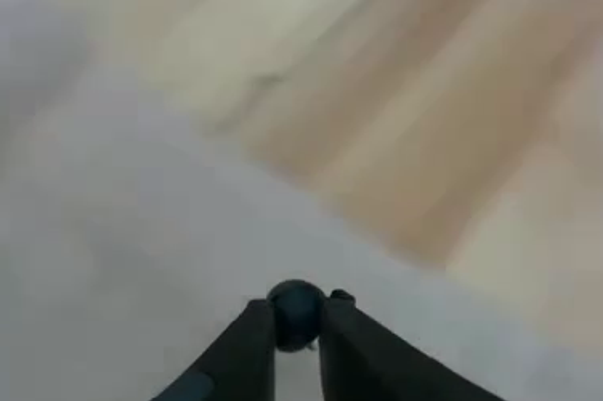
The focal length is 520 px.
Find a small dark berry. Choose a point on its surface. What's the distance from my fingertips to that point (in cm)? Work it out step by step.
Where the fingertips would meet: at (294, 320), depth ≈ 11.0 cm
Small dark berry: at (292, 316), depth ≈ 10.2 cm
Forward = object depth - fingertip depth = 10.2 - 11.0 = -0.8 cm
Right of the fingertips ≈ -0.1 cm
Down from the fingertips ≈ -0.2 cm
Distance = √(forward² + right² + down²) = √((-0.8)² + (-0.1)² + (-0.2)²) = 0.8 cm
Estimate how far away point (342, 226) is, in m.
0.15
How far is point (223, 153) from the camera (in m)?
0.14
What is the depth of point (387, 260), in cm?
15.1
